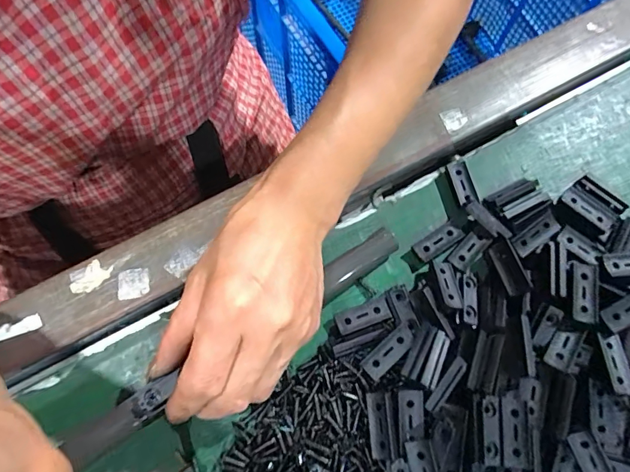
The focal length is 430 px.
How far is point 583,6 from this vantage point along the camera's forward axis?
3.060 ft

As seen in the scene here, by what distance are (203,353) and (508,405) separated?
0.171 metres

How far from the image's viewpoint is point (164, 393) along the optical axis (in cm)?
22.6

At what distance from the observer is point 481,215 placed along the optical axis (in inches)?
11.45

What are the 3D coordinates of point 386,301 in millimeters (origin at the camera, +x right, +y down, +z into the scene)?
(46, 42, 278)

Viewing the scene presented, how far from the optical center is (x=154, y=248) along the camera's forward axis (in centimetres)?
28.2

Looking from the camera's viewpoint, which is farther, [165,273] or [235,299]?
[165,273]

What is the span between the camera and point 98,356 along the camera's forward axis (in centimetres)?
26.9

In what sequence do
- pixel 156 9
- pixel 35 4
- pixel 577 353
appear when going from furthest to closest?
pixel 577 353
pixel 156 9
pixel 35 4

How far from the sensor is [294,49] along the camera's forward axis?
0.768m

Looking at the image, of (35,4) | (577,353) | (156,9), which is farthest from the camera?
(577,353)

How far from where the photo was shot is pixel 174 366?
22.9 centimetres

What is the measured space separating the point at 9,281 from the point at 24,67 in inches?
12.10

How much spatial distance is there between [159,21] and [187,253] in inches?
5.36

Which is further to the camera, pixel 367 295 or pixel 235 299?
pixel 367 295

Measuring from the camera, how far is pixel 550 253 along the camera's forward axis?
269 mm

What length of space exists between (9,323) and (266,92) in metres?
0.337

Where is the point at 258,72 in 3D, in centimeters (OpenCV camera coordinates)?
(-6.3, -18.3, 48.3)

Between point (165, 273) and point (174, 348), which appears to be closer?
point (174, 348)

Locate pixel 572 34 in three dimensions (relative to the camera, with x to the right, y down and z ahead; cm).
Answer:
(20.1, -15.7, 33.6)

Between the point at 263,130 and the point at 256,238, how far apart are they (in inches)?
11.10

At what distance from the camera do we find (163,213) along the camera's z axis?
1.342ft

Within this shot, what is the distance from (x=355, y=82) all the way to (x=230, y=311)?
159 millimetres
